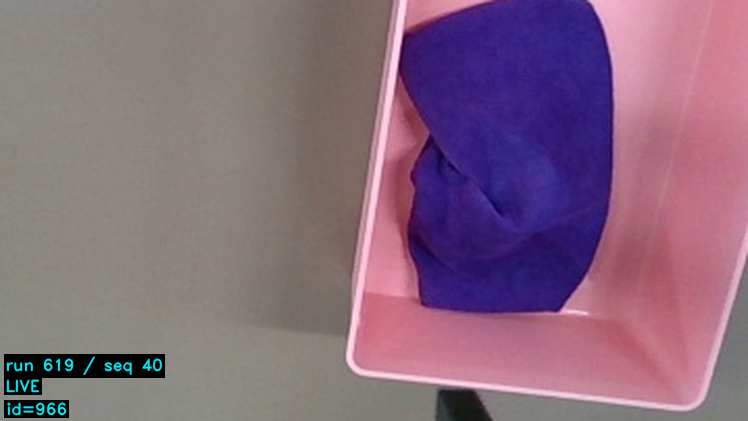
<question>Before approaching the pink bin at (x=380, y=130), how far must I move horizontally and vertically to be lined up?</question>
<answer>Roughly 92 mm right and 6 mm up.</answer>
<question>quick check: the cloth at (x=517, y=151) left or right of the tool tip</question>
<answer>The cloth at (x=517, y=151)? right.</answer>
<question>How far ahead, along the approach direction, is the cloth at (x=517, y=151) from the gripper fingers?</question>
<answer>Around 390 mm forward.</answer>
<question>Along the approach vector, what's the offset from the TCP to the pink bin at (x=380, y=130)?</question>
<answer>That'd be 358 mm.</answer>
